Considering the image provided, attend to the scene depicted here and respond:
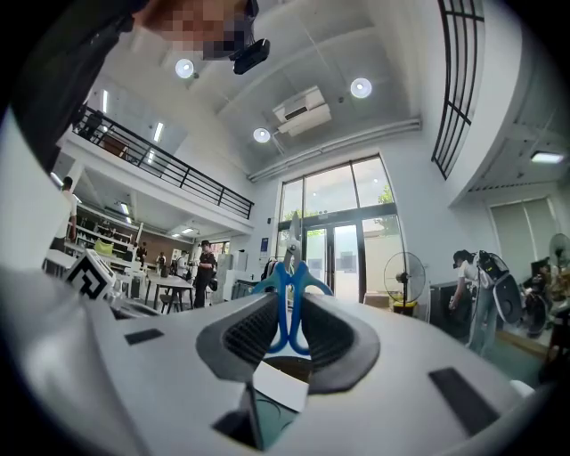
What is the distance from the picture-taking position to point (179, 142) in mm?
4023

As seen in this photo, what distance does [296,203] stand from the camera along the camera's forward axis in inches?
183.81

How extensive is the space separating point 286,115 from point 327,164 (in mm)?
2088

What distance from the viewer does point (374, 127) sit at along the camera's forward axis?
3.02 meters

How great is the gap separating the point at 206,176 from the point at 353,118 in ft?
16.93

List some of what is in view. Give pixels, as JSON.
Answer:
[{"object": "scissors", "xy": [289, 299]}]

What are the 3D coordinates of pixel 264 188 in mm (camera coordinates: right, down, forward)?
(-1036, -1620, 5395)

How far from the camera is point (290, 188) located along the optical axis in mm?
5054

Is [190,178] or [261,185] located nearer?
[190,178]

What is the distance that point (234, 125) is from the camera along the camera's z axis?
4.23m

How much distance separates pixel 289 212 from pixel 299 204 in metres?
0.47

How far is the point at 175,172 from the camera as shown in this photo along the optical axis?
297.8cm

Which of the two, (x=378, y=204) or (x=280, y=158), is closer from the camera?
(x=378, y=204)

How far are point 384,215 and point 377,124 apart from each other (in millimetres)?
2906

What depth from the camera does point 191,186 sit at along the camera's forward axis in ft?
10.95

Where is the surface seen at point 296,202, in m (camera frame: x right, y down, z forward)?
(0.212, -0.879, 4.686)

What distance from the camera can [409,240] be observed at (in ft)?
7.76

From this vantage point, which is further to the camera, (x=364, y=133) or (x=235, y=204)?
(x=235, y=204)
